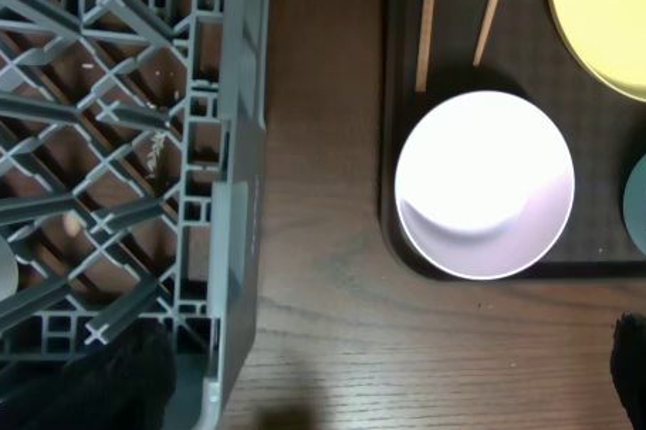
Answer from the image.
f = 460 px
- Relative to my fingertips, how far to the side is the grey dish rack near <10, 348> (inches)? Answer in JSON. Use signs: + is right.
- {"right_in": -9.1}
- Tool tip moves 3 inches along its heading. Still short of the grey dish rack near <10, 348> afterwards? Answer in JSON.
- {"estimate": true}
